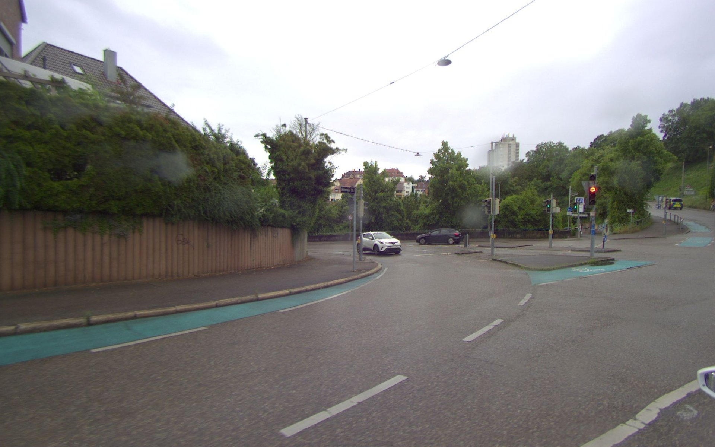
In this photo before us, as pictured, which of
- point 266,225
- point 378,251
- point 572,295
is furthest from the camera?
point 378,251

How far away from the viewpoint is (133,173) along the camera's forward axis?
8778 mm

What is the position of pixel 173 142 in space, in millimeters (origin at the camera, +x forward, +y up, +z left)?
(9559, 2089, 4867)

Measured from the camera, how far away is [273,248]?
1512cm

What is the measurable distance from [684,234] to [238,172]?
32980 millimetres

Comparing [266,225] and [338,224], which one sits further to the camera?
[338,224]

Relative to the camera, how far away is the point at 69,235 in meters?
8.17

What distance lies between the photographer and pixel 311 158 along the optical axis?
52.8 feet

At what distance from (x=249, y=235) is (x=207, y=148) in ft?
11.8

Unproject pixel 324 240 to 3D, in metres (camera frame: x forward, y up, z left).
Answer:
(44.60, -1.61, 4.36)

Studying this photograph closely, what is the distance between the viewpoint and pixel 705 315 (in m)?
6.08

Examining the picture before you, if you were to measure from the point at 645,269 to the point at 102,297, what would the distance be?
1556 cm

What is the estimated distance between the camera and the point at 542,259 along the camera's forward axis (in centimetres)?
1491

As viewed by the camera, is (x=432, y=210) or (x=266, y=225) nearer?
(x=266, y=225)

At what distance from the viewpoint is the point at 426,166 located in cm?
4076

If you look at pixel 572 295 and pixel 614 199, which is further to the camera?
pixel 614 199

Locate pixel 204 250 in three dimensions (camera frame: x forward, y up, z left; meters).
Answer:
(11.26, -0.71, 4.79)

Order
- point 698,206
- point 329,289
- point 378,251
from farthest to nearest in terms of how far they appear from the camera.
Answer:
point 698,206 > point 378,251 > point 329,289

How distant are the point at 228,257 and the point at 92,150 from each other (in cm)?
518

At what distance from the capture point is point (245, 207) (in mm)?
12237

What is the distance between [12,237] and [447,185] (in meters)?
35.0

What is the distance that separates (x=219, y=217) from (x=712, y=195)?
268ft

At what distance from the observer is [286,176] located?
1644 centimetres
